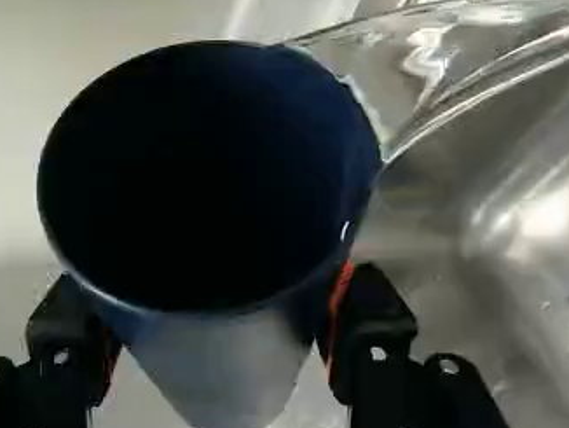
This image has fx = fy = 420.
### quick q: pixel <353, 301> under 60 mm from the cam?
no

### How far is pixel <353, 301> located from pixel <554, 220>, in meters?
approx. 0.388 m

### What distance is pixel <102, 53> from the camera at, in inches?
approx. 15.9 in

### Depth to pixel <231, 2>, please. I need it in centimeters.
approx. 41.1 cm

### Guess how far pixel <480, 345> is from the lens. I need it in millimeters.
approx. 429 mm

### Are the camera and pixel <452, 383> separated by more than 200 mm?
no

